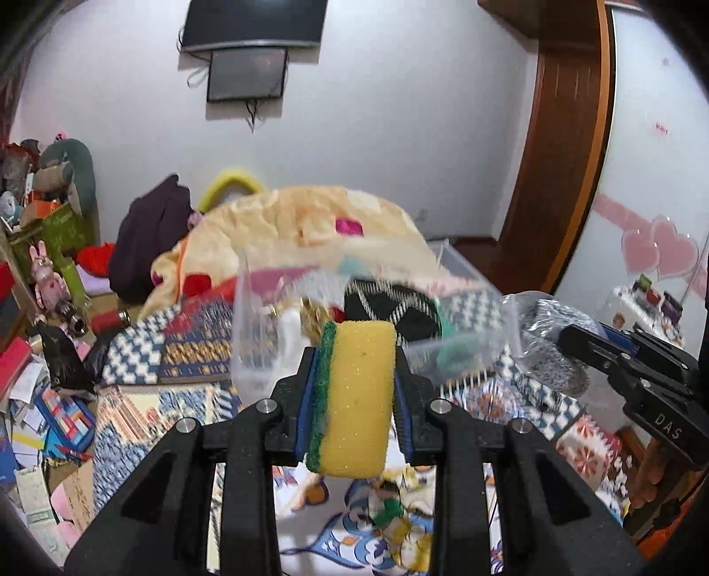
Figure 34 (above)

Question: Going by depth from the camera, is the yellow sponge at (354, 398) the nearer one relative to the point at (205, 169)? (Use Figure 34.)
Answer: yes

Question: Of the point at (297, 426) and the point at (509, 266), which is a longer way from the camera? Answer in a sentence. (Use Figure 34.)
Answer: I'd go with the point at (509, 266).

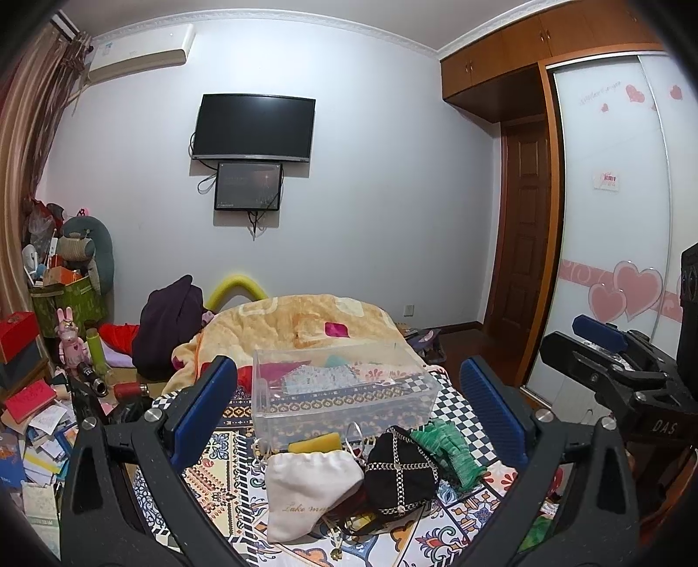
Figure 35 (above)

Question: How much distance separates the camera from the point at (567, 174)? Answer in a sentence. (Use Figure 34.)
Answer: Its depth is about 56.1 inches.

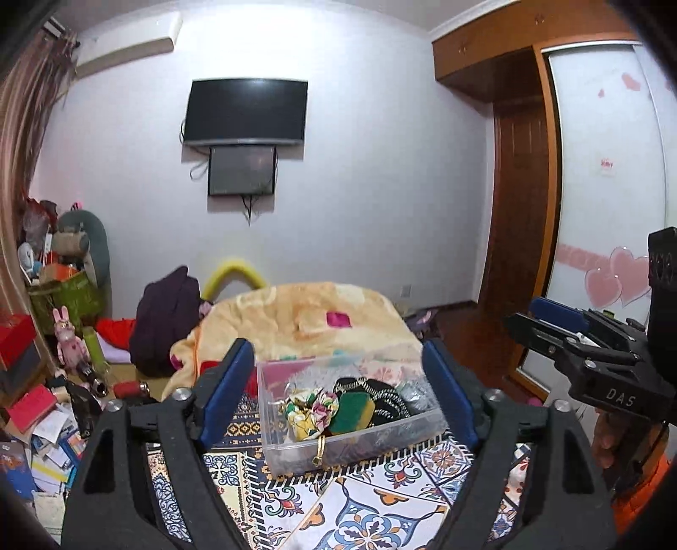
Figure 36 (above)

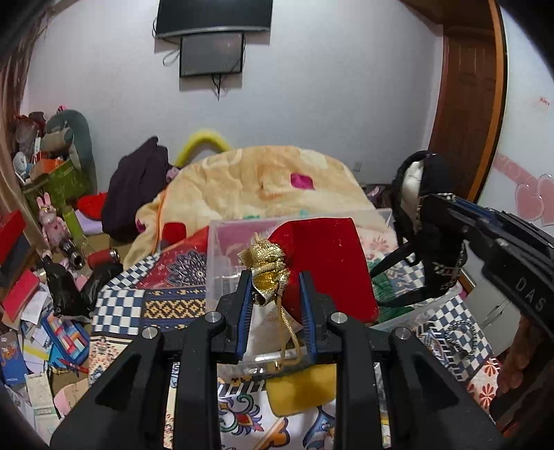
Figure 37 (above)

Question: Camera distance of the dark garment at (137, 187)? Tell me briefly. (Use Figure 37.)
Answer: Looks like 24.3 inches.

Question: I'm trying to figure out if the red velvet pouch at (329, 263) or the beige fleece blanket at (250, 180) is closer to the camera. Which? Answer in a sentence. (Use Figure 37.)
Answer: Pretty sure it's the red velvet pouch.

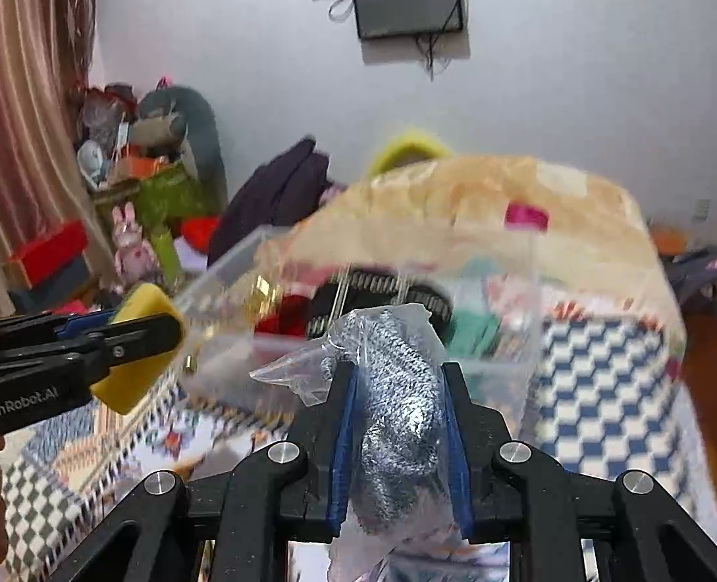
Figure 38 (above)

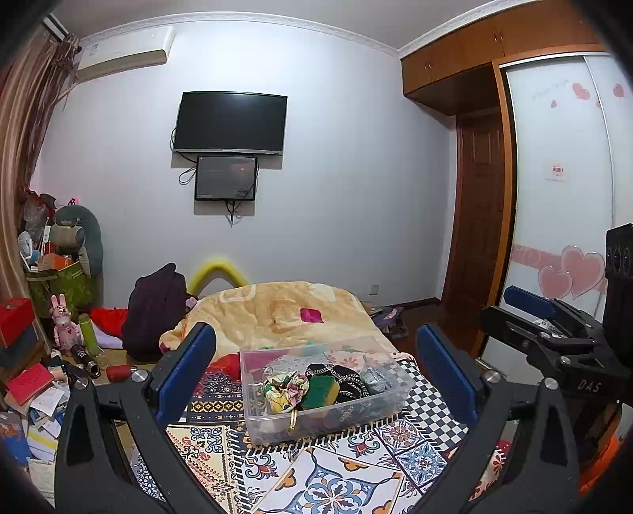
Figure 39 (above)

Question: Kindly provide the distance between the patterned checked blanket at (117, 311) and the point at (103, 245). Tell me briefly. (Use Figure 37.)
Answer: Roughly 25.6 inches.

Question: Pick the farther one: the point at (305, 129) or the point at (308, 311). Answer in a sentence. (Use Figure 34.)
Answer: It would be the point at (305, 129).

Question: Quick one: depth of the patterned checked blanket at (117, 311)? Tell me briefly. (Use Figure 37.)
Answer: Looks like 7.9 inches.

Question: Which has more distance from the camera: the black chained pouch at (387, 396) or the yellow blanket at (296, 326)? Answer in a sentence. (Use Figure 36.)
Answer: The yellow blanket is further away.

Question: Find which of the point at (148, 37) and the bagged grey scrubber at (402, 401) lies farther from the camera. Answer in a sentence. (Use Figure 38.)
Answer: The farther one is the point at (148, 37).

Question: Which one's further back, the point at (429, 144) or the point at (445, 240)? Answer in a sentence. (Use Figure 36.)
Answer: That would be the point at (445, 240).

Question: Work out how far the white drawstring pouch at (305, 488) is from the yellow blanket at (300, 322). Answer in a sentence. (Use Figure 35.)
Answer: I get 29.0 inches.

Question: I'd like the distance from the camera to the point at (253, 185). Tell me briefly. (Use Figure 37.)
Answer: About 27.5 inches from the camera.

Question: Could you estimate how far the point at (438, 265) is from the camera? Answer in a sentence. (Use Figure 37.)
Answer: The point at (438, 265) sits about 4.4 inches away.

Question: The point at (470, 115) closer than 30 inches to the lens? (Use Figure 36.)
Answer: no

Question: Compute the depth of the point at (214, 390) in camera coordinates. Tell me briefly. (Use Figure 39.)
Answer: Roughly 16.7 inches from the viewpoint.

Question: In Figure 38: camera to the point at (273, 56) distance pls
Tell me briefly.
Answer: Looks like 59.6 inches.

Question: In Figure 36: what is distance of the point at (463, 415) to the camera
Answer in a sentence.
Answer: I'd estimate 3.0 inches.

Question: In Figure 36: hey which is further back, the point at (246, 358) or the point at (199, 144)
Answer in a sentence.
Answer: The point at (199, 144) is further away.

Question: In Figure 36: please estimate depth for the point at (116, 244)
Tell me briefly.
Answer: 47.9 inches or so.

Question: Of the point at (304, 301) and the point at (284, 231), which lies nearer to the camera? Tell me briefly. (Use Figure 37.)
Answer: Closer: the point at (304, 301)

